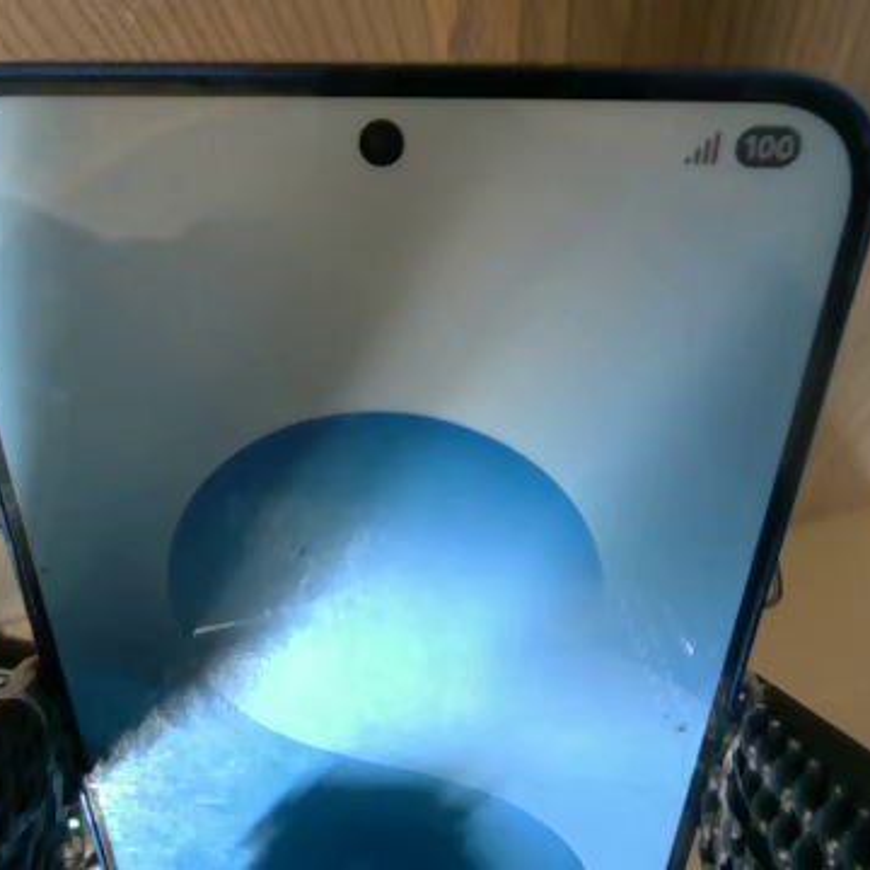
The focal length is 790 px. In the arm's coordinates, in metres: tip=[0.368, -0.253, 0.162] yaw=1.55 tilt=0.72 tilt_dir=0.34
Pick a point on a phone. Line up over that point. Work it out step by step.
Phone: pixel (397, 317)
Going straight down, the gripper lands at: (387, 713)
Error right in the picture ~ 0.010 m
Error up in the picture ~ 0.040 m
Picture right, in the arm's axes = (cos(yaw), sin(yaw)) = (cos(1.55), sin(1.55)) = (0.021, 1.000)
Picture up, in the arm's axes = (-sin(yaw), cos(yaw)) = (-1.000, 0.021)
Move = error right * picture right + error up * picture up = 0.010 * (0.021, 1.000) + 0.040 * (-1.000, 0.021) = (-0.040, 0.011) m
Target = tip + move = (0.368, -0.253) + (-0.040, 0.011) = (0.328, -0.242) m
Length of the move = sqrt((-0.040)**2 + 0.011**2) = 0.041 m
Already lined up (within 0.02 m)? 0.041 >= 0.02, so no
